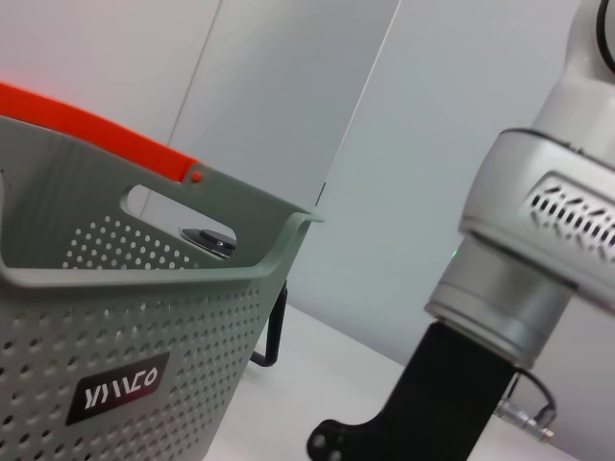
Prompt: Give the depth of point (310,91) relative to the camera. (in centimetres) Reply in plain English.
Response: The distance from the camera to point (310,91) is 79.7 cm.

Prompt: From where this photo was taken, how far away is point (182,442)? (in centimetres) Reply in plain English.
Response: The camera sees point (182,442) at a depth of 33.9 cm.

Prompt: How far is point (449,433) from me, looking through this camera? (in centimetres) Reply in plain English.
Response: Seen from the camera, point (449,433) lies at a depth of 33.2 cm.

